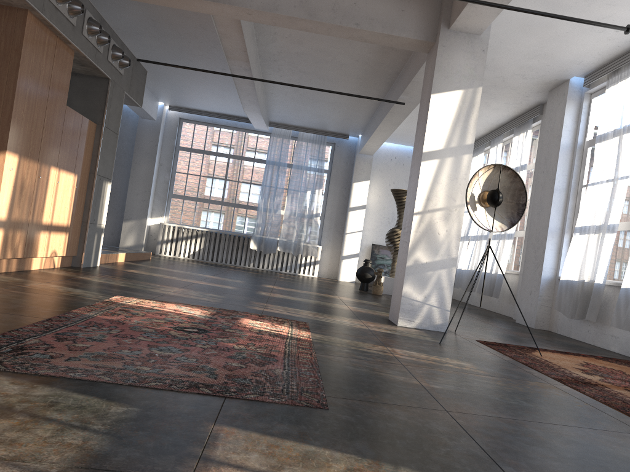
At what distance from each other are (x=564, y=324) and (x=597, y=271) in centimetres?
122

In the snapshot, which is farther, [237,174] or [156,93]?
[237,174]

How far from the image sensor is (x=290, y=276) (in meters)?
13.4

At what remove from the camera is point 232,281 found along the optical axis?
30.3 ft

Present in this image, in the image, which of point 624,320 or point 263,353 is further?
point 624,320

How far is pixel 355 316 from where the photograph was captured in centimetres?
660

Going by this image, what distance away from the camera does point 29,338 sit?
9.87ft

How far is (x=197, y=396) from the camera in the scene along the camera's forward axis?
7.97 ft

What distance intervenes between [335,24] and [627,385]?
189 inches

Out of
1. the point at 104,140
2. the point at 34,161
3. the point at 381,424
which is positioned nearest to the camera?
the point at 381,424

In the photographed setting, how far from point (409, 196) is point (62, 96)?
4.35 m

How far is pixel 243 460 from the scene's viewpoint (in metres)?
1.80

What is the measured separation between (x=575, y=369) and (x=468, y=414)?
2.54 metres

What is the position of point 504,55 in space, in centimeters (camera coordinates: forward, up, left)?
(804, 284, -245)

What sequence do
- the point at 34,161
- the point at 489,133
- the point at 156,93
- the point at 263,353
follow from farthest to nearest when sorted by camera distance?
the point at 156,93
the point at 489,133
the point at 34,161
the point at 263,353

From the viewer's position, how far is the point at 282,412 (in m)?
2.37

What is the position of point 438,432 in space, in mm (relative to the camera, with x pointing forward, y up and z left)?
(2402, -817, -445)

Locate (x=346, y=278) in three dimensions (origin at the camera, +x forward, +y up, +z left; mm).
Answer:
(14773, -820, -214)

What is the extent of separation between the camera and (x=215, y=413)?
2221 mm

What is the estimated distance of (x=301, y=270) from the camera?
1470 centimetres

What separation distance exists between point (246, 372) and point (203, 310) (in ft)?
7.23

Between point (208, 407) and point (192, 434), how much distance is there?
34 cm

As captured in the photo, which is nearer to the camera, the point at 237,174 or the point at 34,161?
the point at 34,161
